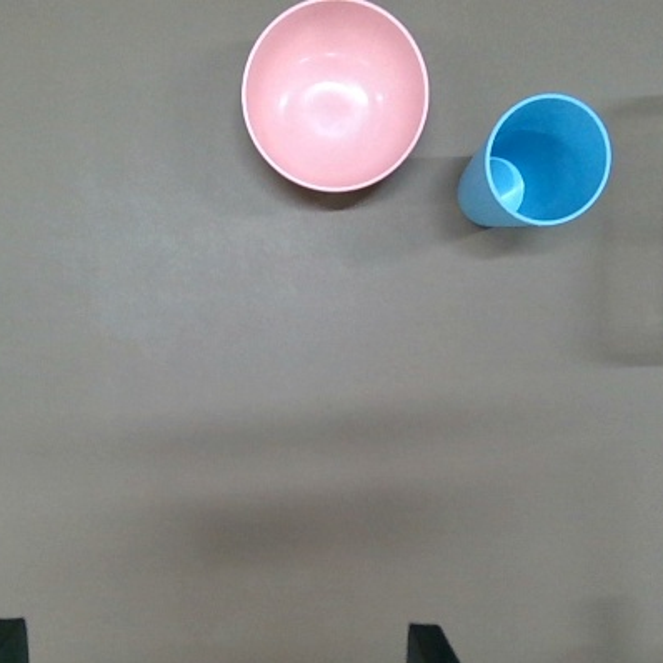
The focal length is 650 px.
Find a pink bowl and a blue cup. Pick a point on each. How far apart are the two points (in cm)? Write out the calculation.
Pink bowl: at (333, 75), depth ≈ 50.0 cm
Blue cup: at (540, 170), depth ≈ 49.7 cm
Difference across the image ≈ 17.7 cm
Depth difference = 50.0 - 49.7 = 0.3 cm
Total distance = sqrt(difference across the image^2 + depth difference^2) = sqrt(17.7^2 + 0.3^2) = 17.7 cm
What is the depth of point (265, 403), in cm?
54.7
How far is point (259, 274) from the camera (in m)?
0.534
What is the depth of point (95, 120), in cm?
51.7
